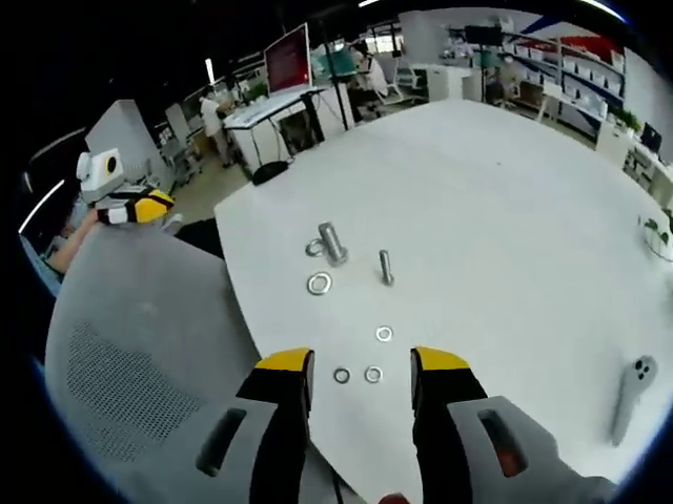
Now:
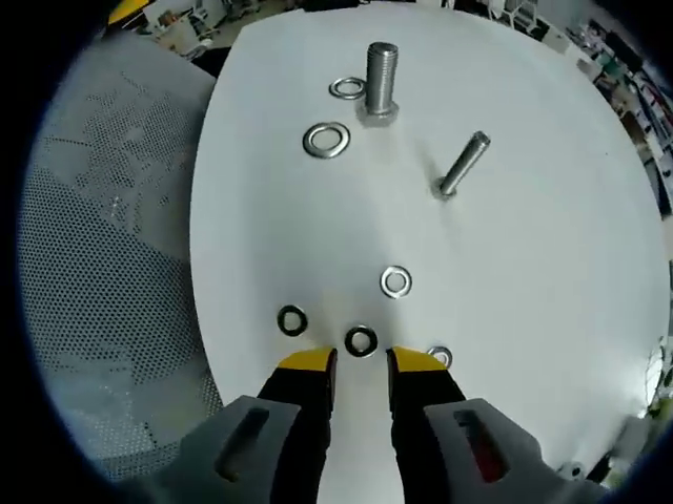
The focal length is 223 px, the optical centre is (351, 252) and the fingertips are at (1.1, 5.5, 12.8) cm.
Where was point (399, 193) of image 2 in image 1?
[367, 293]
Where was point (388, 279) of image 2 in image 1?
[380, 334]
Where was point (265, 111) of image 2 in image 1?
[275, 278]
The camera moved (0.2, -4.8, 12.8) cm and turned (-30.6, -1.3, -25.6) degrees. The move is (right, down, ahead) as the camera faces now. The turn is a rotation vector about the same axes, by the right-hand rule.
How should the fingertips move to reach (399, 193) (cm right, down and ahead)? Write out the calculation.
In image 1: (367, 293)
Lens distortion: too large to triangulate
Estimated depth ≈ 14.3 cm
Right of the camera ≈ 3.2 cm
Down from the camera ≈ -3.9 cm
Offset = (right, down, depth) - fingertips = (3.2, -3.9, 14.3) - (1.1, 5.5, 12.8) = (2.1, -9.4, 1.5) cm
Between the fingers? no
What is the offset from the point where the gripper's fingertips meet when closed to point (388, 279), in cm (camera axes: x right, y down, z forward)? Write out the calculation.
In image 1: (380, 334)
Lens distortion: too large to triangulate
Estimated depth ≈ 13.3 cm
Right of the camera = (x - centre x) * depth / focal length = (388 - 351) * 13.3 / 223 = 2.2 cm
Down from the camera = (y - centre y) * depth / focal length = (279 - 252) * 13.3 / 223 = 1.6 cm
Offset = (right, down, depth) - fingertips = (2.2, 1.6, 13.3) - (1.1, 5.5, 12.8) = (1.1, -3.9, 0.5) cm
Between the fingers? no
